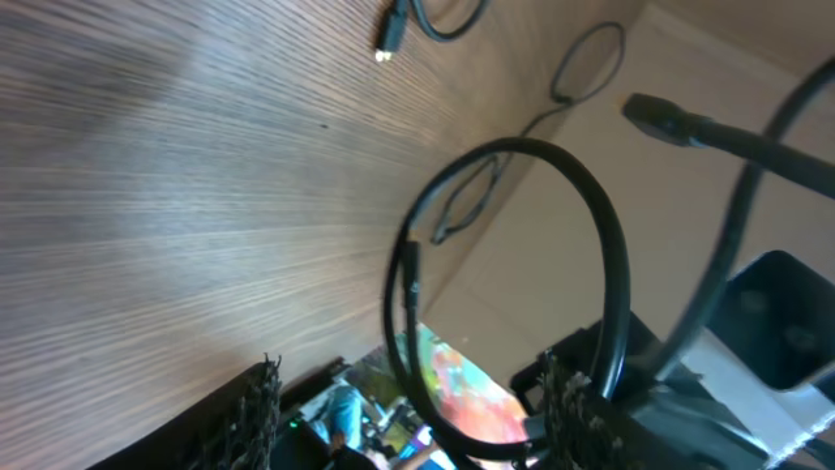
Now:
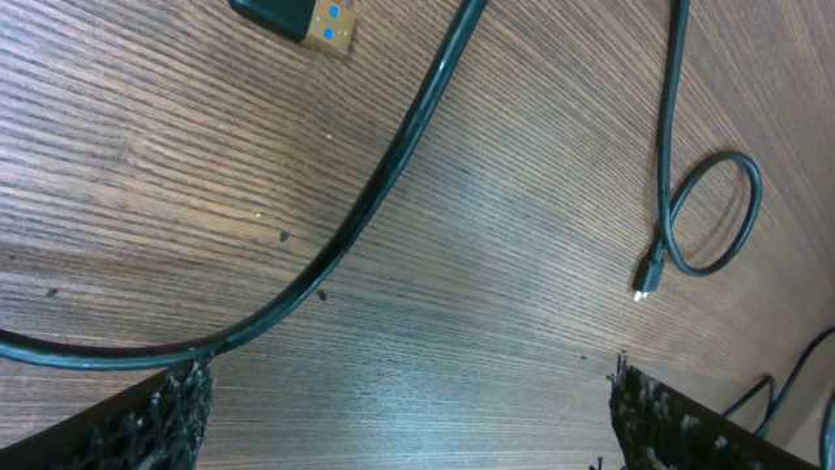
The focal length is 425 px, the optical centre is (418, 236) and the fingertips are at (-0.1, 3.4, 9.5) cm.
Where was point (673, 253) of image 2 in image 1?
[418, 11]
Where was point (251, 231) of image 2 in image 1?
out of view
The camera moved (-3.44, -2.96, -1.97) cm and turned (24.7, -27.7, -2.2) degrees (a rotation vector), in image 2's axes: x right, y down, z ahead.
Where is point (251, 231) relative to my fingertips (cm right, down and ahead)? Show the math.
In image 1: out of view, so can't triangulate
Depth: about 13.3 cm
Right of the camera = (x - centre x) * depth / focal length = (251 - 418) * 13.3 / 425 = -5.2 cm
Down from the camera = (y - centre y) * depth / focal length = (231 - 236) * 13.3 / 425 = -0.2 cm
From the fingertips = (right, down, depth) - fingertips = (-5.2, -0.2, 13.3) - (-0.1, 3.4, 9.5) = (-5.1, -3.6, 3.8) cm
Would closing now pinch that exact spot? no
